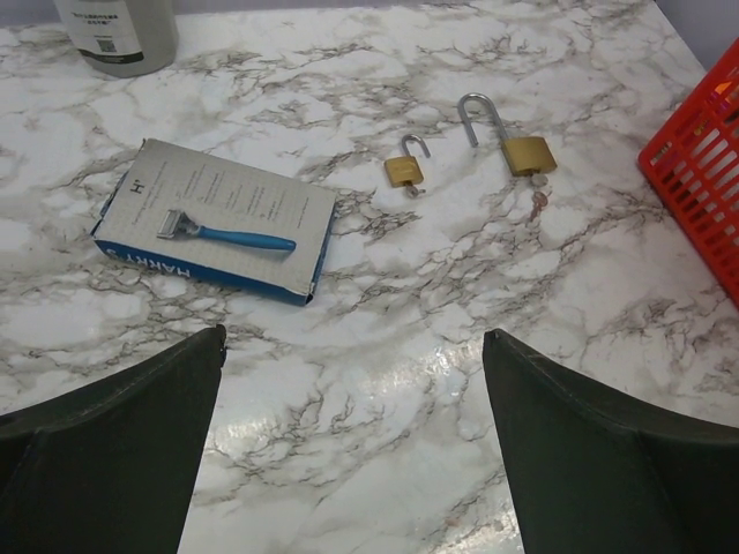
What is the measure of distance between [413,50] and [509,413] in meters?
0.581

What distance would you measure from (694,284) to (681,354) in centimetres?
9.7

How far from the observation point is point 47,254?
401 millimetres

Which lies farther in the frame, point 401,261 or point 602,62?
point 602,62

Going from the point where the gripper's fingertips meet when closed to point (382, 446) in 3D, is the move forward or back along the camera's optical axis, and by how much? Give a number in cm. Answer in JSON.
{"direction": "forward", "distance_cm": 24.2}

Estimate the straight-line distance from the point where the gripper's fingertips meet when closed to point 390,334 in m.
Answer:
0.286

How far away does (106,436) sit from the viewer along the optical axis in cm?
8.4

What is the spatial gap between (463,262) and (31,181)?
0.429m

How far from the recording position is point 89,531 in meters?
0.079

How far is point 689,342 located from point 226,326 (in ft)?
1.603

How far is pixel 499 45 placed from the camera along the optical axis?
0.628 m

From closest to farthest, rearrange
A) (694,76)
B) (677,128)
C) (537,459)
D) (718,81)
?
(537,459) → (718,81) → (677,128) → (694,76)

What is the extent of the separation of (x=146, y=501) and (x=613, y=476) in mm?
93

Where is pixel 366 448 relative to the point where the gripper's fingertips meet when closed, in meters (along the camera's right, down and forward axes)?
(0.001, 0.124, 0.239)

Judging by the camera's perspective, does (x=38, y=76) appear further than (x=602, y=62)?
No

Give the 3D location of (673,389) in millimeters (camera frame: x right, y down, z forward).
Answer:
(313, 111, 466)

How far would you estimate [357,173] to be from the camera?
0.497m

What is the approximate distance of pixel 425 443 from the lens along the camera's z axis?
1.307ft

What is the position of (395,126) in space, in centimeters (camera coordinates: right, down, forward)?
(2.7, -18.5, 53.4)

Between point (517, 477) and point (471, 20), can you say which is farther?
point (471, 20)

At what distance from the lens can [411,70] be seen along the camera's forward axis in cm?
57.7

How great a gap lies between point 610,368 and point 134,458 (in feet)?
1.554

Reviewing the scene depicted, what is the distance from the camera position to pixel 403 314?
1.452ft

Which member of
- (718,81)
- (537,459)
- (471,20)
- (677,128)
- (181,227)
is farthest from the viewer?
(471,20)

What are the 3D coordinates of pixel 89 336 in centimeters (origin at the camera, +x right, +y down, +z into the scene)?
(-24.1, 4.6, 38.1)

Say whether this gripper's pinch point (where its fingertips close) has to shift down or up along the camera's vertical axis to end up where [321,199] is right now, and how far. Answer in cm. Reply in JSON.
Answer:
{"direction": "up", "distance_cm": 9.9}

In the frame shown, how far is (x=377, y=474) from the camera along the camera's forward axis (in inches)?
15.01
